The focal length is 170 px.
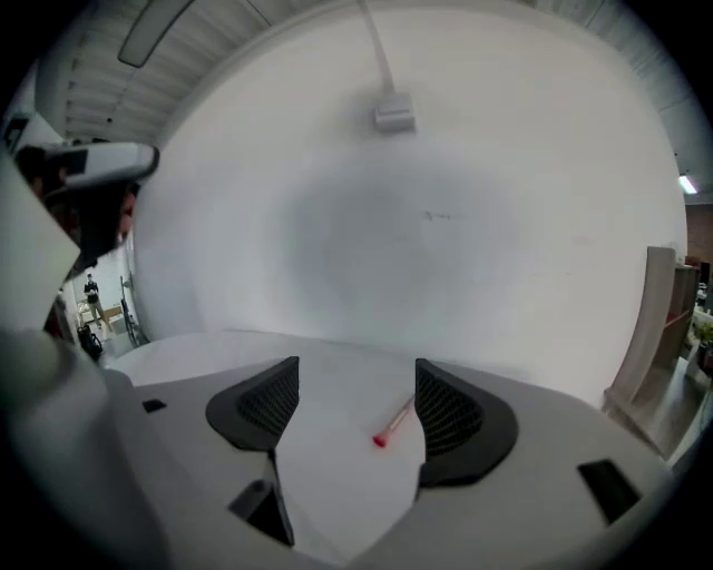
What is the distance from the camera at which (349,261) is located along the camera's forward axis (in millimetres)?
399

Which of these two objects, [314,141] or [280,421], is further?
[314,141]

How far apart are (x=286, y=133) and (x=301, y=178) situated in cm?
18.1

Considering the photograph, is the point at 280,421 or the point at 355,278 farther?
the point at 355,278

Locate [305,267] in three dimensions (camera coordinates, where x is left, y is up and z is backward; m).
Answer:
(0.139, 0.034, -0.433)

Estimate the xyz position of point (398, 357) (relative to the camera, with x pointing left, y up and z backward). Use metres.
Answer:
(-0.102, -0.199, -0.407)

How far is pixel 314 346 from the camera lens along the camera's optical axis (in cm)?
45.6

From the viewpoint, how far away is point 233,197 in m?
0.470

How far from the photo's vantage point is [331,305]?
0.433m

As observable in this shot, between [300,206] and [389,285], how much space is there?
0.305 meters

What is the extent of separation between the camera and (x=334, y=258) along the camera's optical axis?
0.408 m

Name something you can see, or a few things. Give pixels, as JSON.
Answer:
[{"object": "pen", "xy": [392, 423]}]

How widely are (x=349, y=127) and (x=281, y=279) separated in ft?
1.485

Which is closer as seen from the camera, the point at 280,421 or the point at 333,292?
the point at 280,421

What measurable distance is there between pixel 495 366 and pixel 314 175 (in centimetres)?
68.8

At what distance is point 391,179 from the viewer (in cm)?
34.2

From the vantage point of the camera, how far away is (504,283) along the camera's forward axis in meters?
0.313

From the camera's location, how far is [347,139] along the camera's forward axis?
0.349m
